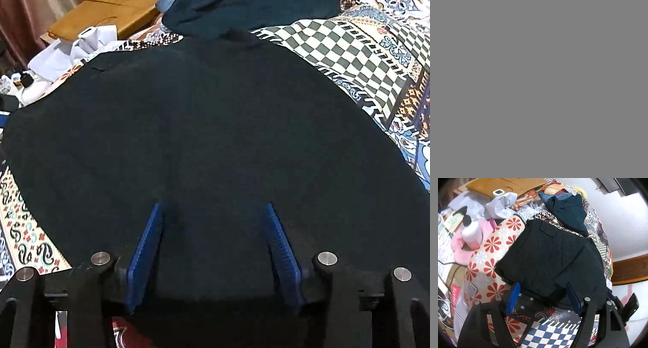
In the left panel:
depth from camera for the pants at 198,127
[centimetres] 17.0cm
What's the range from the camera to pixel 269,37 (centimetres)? 25.7cm
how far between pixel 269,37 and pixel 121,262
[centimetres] 26.8cm
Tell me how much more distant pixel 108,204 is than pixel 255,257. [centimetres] 2.1cm
